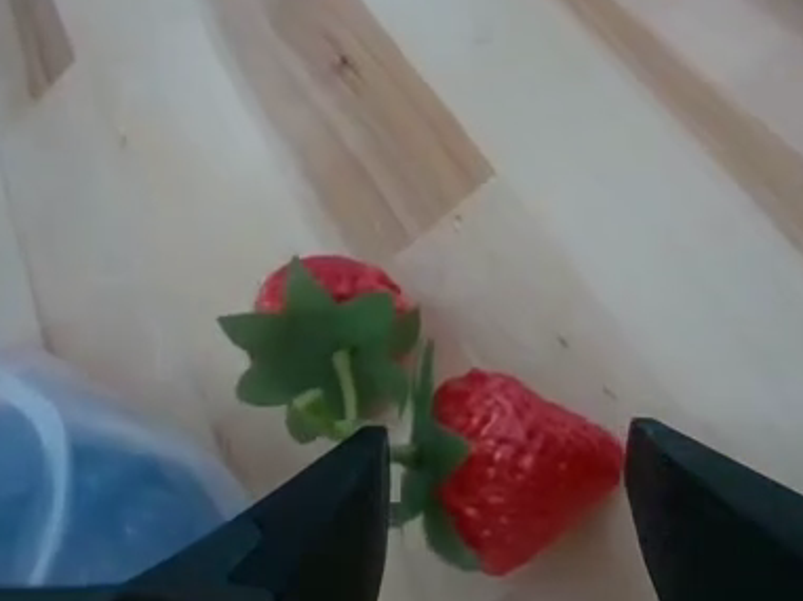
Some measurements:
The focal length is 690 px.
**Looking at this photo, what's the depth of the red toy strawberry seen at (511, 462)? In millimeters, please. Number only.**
100

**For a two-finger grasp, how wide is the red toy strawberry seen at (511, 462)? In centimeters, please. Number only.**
3

